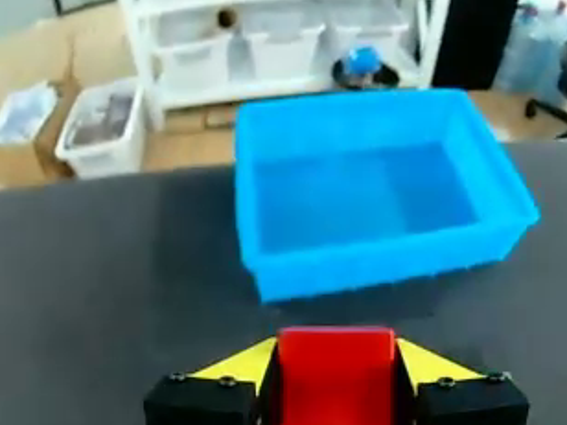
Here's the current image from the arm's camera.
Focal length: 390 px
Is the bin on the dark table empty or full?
Empty
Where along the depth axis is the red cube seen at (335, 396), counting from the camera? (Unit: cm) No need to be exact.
11 cm
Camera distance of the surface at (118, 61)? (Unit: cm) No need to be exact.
196 cm
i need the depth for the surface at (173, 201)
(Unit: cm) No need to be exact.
38 cm
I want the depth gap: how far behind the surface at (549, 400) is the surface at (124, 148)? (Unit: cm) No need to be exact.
105 cm
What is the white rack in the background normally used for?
It is used for storing things on shelves.
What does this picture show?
A gripper with yellow and black fingers holds a red block over a dark table with an open blue bin on it, with white shelving in the background.
